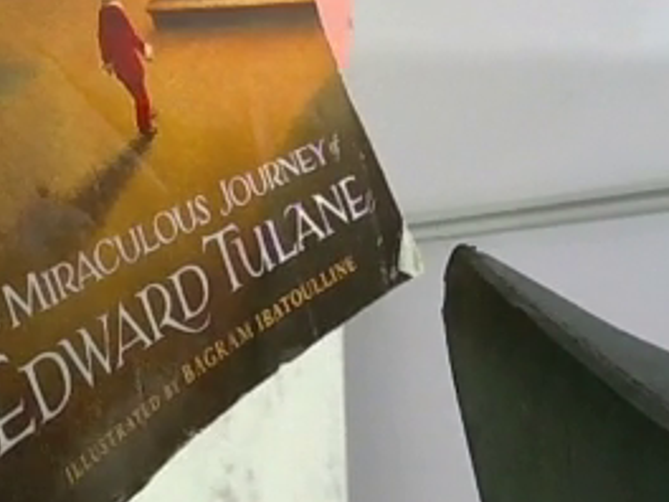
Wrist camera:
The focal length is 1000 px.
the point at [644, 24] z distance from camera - 29.9 in
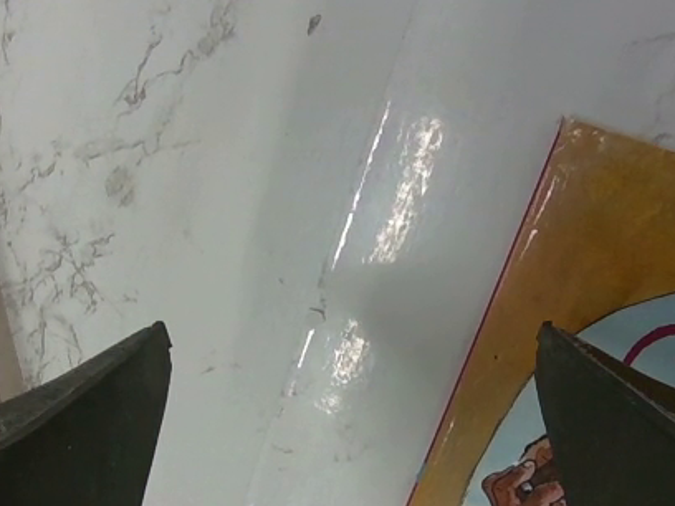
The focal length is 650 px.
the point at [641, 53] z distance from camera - 5.8 in
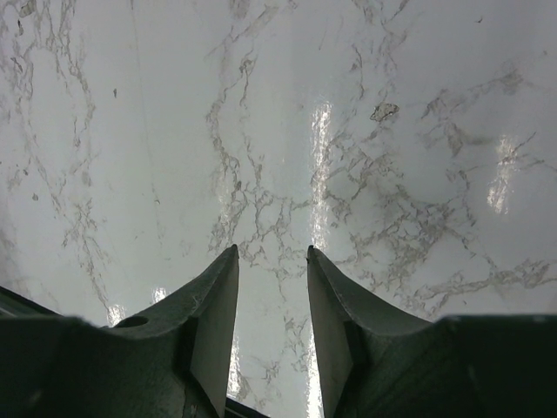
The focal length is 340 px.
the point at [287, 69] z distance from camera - 7.0 in
